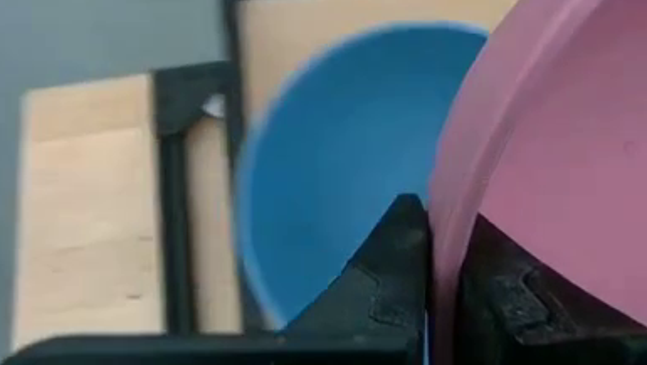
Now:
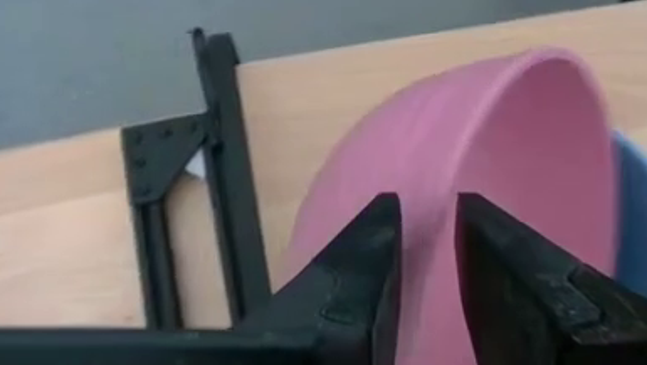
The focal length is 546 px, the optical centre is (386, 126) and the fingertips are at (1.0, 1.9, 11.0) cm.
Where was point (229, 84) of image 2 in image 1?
[232, 18]
